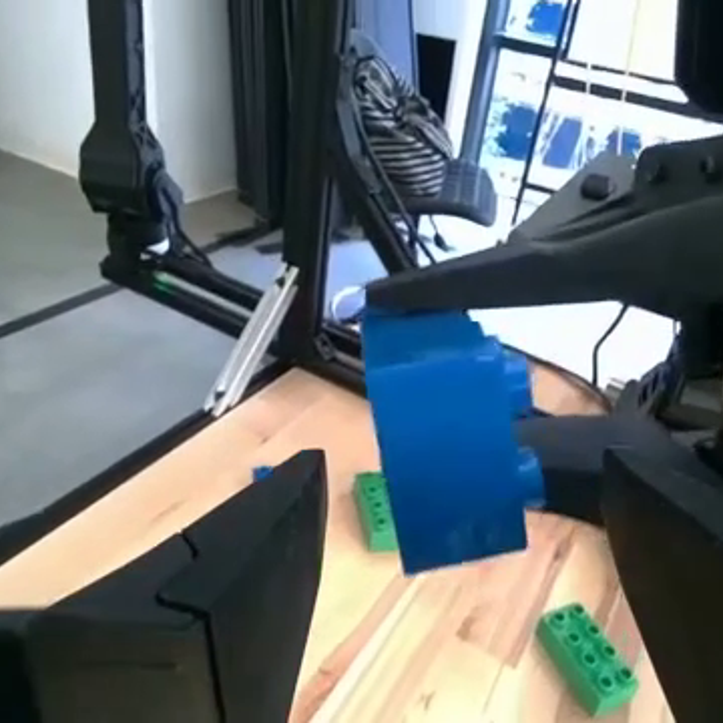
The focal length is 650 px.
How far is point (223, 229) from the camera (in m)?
2.832
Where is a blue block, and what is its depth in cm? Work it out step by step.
Position in the image: (448, 384)
Endpoints: (380, 444), (515, 416)
Size in pixels = √((515 - 380)² + (444 - 416)²) = 138 px
Real size ≈ 2.0 cm
Distance from the camera = focal length × real size / size in pixels = 650 × 2.0 / 138 = 9.4 cm
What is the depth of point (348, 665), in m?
0.402
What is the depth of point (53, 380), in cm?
184.8
